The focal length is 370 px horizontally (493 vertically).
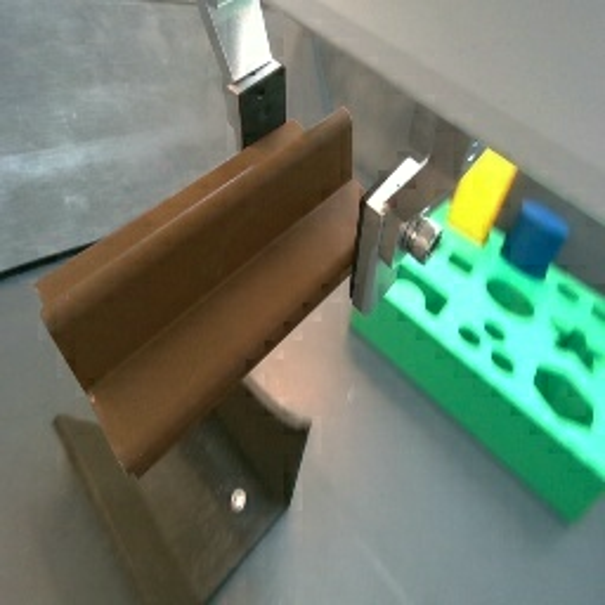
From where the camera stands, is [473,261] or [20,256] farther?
[473,261]

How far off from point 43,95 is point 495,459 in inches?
20.07

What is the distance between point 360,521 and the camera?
10.53 inches

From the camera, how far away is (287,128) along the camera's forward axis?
156 mm

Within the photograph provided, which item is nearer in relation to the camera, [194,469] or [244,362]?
[244,362]

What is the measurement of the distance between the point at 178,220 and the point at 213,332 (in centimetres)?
3.1

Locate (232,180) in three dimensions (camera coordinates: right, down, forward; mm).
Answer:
(-23, -34, 136)

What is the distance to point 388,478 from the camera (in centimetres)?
29.3

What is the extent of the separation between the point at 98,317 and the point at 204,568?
162 mm

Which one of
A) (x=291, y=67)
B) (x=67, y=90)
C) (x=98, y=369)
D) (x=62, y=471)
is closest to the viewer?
(x=98, y=369)

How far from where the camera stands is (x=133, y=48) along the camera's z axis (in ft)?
1.443

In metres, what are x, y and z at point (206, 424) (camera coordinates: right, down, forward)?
(-0.068, 0.070, 0.282)

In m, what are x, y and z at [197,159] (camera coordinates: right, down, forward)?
(-0.126, -0.137, 0.472)

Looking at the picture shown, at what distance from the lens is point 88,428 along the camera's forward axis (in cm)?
24.7

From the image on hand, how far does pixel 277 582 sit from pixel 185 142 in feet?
1.276

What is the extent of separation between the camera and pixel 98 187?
15.44 inches

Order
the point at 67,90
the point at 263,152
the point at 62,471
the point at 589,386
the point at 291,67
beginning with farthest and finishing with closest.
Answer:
the point at 291,67
the point at 67,90
the point at 589,386
the point at 62,471
the point at 263,152

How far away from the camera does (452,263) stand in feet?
1.426

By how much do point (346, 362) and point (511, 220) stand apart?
31.3 cm

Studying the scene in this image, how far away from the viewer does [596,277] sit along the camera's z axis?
45.2 centimetres

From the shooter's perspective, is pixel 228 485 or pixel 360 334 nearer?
pixel 228 485

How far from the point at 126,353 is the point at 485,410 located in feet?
0.986

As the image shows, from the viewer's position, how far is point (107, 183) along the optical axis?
1.310ft
